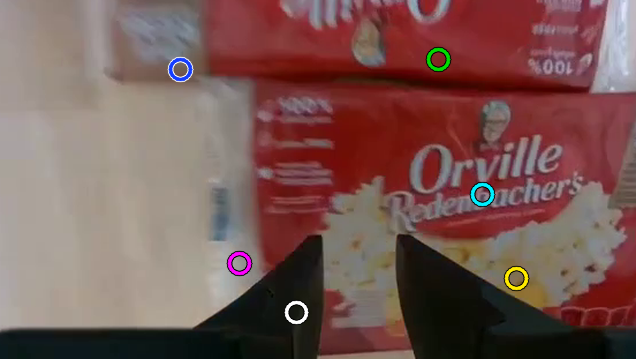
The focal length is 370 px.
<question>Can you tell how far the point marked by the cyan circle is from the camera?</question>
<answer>12.5 cm</answer>
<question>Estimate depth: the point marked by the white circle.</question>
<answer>6.3 cm</answer>
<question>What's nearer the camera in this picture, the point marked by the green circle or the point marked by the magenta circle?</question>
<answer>The point marked by the green circle</answer>
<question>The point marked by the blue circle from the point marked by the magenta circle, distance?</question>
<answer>7.0 cm</answer>
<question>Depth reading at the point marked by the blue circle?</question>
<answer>11.8 cm</answer>
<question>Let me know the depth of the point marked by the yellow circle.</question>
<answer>13.4 cm</answer>
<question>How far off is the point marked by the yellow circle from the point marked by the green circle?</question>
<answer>8.3 cm</answer>
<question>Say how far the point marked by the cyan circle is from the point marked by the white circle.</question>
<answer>8.8 cm</answer>
